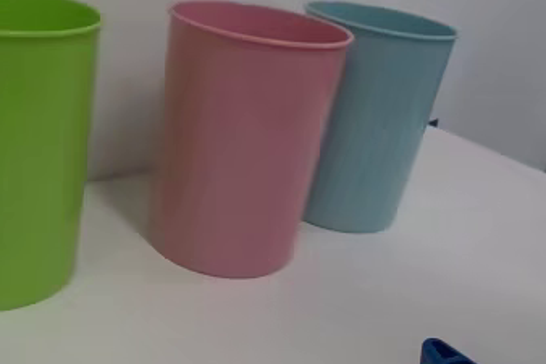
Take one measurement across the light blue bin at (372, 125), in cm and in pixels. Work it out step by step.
True size ≈ 26.4 cm
Edge pixels: (379, 232), (381, 7)
Size in pixels = √((381 - 379)² + (232 - 7)²) = 225 px
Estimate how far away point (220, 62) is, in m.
0.505
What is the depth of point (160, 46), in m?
0.701
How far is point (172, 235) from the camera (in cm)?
59.7
